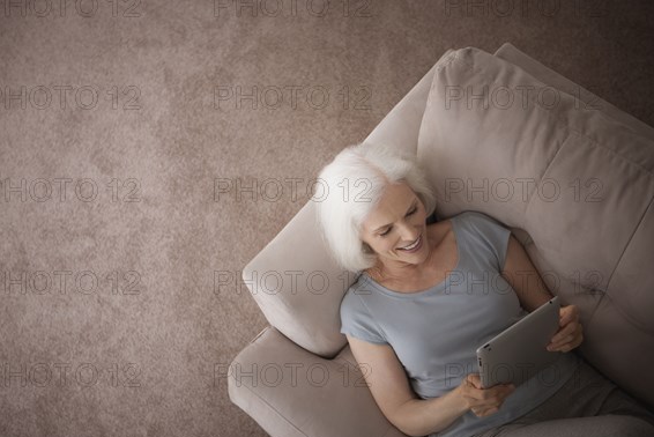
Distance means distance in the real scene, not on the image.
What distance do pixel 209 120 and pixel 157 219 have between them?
0.50 m

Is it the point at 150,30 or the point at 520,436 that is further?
the point at 150,30

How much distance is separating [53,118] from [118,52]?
437mm

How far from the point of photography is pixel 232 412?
1824 millimetres

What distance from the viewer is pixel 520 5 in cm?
229

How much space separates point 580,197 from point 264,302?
793 millimetres

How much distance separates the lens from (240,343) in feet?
6.33

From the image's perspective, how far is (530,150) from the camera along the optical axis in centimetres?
119

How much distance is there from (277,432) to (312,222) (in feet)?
1.76

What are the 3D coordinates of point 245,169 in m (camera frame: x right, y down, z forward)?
(-0.35, -0.21, 2.18)

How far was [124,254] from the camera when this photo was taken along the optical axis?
6.85 feet

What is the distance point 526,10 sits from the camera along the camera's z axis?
2.28 meters

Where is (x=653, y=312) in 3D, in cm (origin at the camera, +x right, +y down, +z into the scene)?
(72, 21, 111)

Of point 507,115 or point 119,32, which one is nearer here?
point 507,115

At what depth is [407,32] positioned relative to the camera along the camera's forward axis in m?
2.31

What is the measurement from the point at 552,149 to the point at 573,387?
0.61 metres

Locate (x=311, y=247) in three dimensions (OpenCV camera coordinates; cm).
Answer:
(-4, 8, 132)

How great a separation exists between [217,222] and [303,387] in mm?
1034

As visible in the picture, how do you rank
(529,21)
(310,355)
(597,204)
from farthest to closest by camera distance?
(529,21)
(310,355)
(597,204)

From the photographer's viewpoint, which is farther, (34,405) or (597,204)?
(34,405)

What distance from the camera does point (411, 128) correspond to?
56.7 inches

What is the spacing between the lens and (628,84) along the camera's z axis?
210cm

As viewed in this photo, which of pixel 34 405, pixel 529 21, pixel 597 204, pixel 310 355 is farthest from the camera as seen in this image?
pixel 529 21
